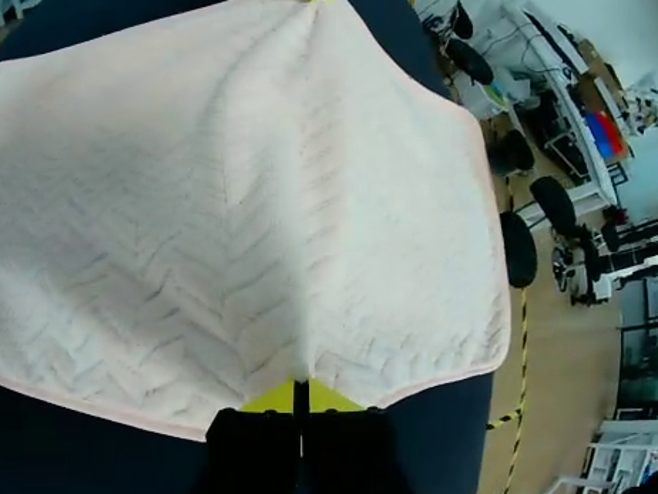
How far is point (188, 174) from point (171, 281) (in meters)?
0.07

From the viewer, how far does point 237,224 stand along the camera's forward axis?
169mm

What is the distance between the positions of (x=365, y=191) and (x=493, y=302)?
7.90 inches

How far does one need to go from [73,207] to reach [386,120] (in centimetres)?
27.1

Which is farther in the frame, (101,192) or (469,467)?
(469,467)

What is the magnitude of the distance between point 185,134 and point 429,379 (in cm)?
26.4

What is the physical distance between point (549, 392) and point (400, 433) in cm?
211.8

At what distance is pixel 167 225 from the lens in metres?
0.16

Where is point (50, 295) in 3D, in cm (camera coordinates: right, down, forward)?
(-16.0, 2.3, 11.6)

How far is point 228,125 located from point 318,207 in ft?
0.28

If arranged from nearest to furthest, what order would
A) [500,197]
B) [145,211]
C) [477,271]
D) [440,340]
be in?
[145,211]
[440,340]
[477,271]
[500,197]

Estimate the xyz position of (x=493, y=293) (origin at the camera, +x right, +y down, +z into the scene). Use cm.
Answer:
(18.9, 4.8, 30.4)

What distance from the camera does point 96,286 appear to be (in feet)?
0.43

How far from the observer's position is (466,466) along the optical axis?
247 mm

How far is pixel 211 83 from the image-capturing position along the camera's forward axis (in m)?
0.19

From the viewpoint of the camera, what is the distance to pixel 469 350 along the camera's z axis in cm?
26.9

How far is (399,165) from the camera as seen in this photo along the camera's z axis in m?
0.26

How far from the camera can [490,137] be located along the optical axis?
1.71 metres

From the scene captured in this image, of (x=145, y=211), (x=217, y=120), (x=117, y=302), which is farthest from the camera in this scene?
(x=217, y=120)

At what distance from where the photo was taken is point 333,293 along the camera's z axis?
19.6 cm

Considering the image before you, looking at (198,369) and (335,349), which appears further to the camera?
(335,349)

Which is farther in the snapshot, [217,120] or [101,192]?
[217,120]

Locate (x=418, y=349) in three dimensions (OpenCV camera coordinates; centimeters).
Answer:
(7.4, 8.2, 22.7)
